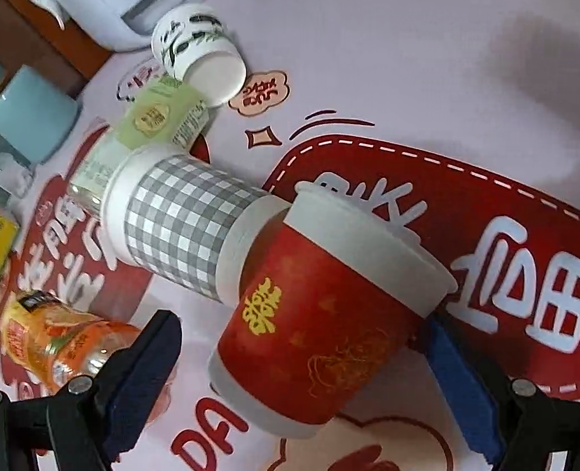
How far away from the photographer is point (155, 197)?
0.486 feet

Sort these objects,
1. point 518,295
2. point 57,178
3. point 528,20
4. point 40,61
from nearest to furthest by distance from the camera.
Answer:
point 518,295 → point 528,20 → point 57,178 → point 40,61

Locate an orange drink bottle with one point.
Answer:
(64, 342)

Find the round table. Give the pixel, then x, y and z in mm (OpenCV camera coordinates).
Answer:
(468,40), at (129, -141, 196)

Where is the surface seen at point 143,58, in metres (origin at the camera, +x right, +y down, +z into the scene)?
(-0.204, -0.243, 0.402)

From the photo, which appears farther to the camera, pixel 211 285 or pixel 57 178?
pixel 57 178

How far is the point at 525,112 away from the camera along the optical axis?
0.157m

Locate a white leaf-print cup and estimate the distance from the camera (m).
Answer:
(199, 51), 0.221 m

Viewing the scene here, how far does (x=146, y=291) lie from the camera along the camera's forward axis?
0.698 feet

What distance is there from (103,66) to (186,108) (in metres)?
0.428

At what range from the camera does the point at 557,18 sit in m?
0.172

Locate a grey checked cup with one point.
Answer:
(187,225)

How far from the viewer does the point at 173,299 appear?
0.657 feet

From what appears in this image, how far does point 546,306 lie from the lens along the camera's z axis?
11.8cm

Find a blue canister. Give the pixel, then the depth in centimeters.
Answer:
(30, 118), 34.9 centimeters

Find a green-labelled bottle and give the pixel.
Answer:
(148,129)

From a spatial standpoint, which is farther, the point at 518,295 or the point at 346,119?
the point at 346,119

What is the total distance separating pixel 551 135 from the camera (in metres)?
0.145

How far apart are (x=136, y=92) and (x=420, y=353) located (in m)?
0.393

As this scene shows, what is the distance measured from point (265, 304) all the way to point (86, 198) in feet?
0.495

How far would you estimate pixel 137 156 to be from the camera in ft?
0.525

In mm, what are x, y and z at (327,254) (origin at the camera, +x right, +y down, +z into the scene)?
(10, 5, 97)

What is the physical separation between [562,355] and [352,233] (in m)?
0.112
